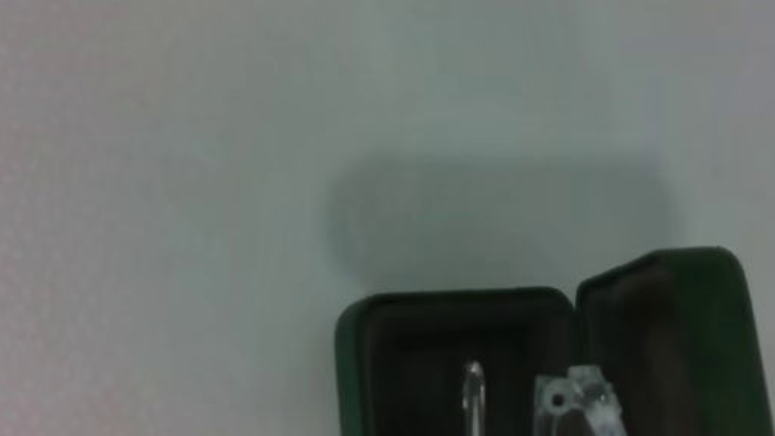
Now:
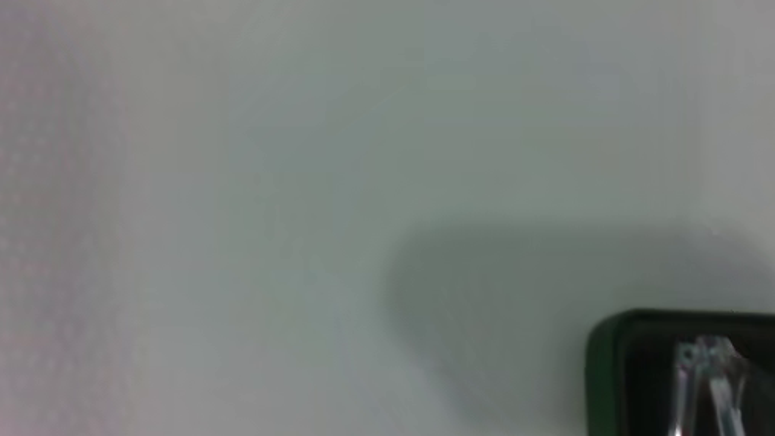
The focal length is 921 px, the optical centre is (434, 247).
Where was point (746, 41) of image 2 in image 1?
[492, 19]
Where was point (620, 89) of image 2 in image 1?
[362, 77]
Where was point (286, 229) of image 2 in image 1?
[6, 251]
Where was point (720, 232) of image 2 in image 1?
[469, 210]
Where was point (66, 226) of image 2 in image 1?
out of view
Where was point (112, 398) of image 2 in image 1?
out of view
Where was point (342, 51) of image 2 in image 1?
[59, 62]
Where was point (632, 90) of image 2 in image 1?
[375, 77]
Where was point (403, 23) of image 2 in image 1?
[126, 28]
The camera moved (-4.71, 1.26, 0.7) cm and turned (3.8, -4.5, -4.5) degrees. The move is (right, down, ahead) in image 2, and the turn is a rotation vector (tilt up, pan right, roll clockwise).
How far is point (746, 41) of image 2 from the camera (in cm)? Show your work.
Match in image 1: (492, 19)
Lens distortion: small
Without the rotation = (492, 19) rotated by (-3.8, 4.5, 4.5) degrees = (579, 89)
Disparity in x = 579 - 746 = -167 px
Pixels from centre = 579 - 434 = 145 px
Depth = (focal length * move right - pixels from centre * move ahead) / disparity = (921 * (-4.71) - 145 * 0.7) / (-167) = (-4337.91 - 101.5) / (-167) = -4439.41 / (-167) = 26.6 cm
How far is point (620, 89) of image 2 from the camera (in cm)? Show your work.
Match in image 1: (362, 77)
Lens distortion: small
Without the rotation = (362, 77) rotated by (-3.8, 4.5, 4.5) degrees = (446, 138)
Disparity in x = 446 - 620 = -174 px
Pixels from centre = 446 - 434 = 12 px
Depth = (focal length * move right - pixels from centre * move ahead) / disparity = (921 * (-4.71) - 12 * 0.7) / (-174) = (-4337.91 - 8.4) / (-174) = -4346.31 / (-174) = 25.0 cm
